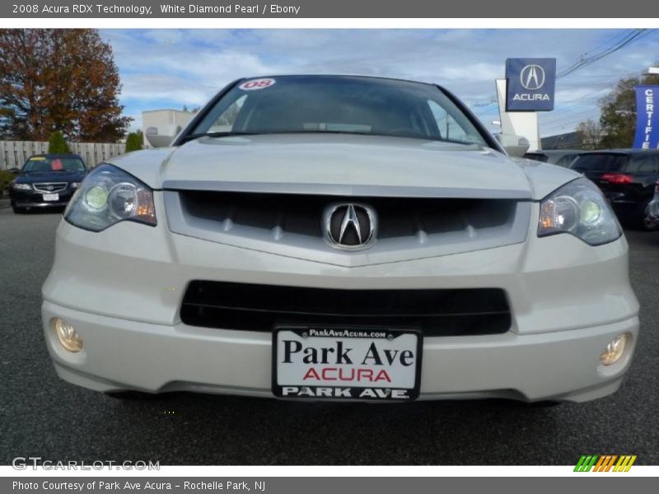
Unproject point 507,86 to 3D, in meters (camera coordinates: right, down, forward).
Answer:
(8.42, -7.64, 24.30)

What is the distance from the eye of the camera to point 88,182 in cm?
161

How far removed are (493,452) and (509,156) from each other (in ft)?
3.86

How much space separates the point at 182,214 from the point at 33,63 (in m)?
30.7

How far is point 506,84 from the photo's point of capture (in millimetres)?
24766

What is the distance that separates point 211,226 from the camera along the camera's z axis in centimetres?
139

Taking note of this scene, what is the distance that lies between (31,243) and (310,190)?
20.3 ft

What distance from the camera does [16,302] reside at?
3.47 meters

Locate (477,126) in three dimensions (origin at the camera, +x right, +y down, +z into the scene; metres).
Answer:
(0.71, -0.58, 2.46)

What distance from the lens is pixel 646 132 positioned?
2200 cm

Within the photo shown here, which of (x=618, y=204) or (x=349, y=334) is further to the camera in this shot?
(x=618, y=204)

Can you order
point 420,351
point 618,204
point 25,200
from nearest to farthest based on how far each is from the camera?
point 420,351
point 618,204
point 25,200

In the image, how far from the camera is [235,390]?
1385mm

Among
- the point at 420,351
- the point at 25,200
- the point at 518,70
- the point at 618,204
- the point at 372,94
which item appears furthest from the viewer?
the point at 518,70

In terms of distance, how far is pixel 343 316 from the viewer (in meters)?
1.37

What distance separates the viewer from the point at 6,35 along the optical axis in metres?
26.4

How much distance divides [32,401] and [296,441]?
1.10 metres

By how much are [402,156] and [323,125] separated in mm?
870

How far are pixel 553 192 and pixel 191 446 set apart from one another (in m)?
1.42

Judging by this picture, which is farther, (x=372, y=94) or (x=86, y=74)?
(x=86, y=74)

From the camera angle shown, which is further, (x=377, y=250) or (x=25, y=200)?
(x=25, y=200)

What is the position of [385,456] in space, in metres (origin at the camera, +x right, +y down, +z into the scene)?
(0.18, 0.69, 1.68)

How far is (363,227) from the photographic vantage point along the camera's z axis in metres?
1.35
